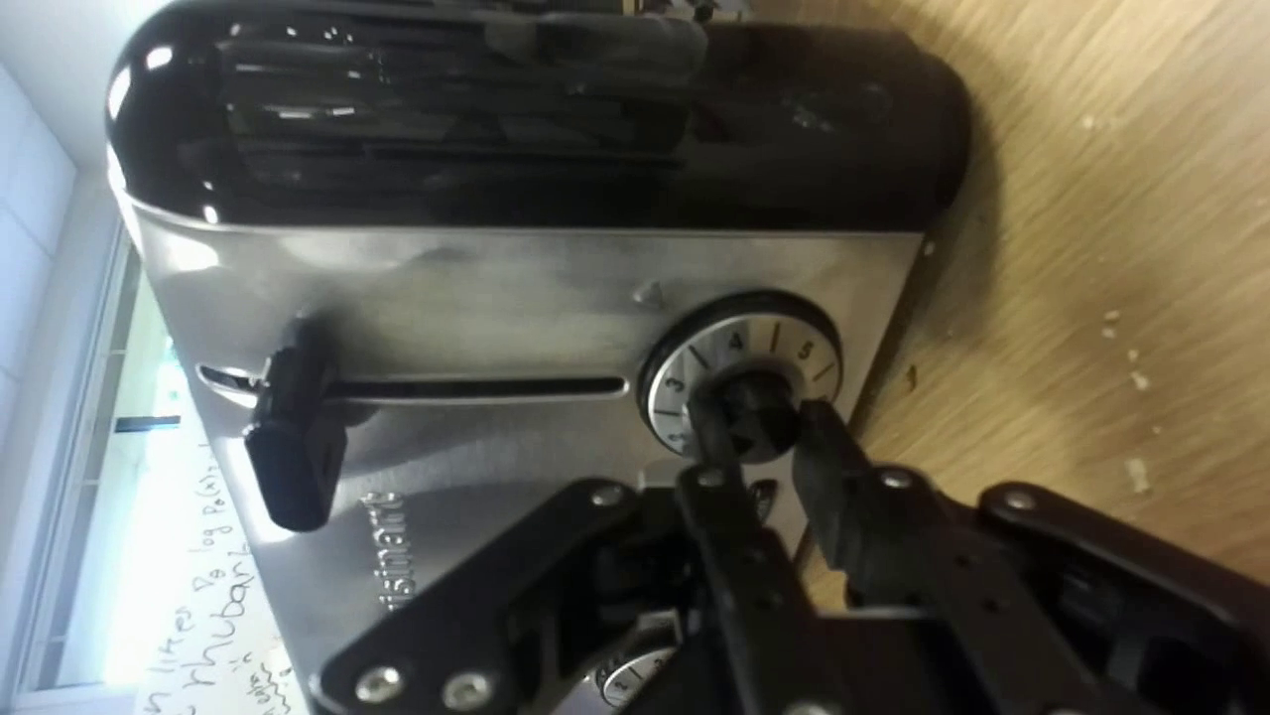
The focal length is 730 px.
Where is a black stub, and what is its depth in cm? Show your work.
Position in the image: (298, 440)
Endpoints: (274, 522), (317, 351)
Apparent span = √((317 - 274)² + (522 - 351)²) = 176 px
Real span ≈ 3.4 cm
Distance = focal length × real span / apparent span = 730 × 3.4 / 176 = 14.1 cm
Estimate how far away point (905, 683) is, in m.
0.084
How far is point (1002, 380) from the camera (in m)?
0.159
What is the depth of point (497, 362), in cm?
15.6
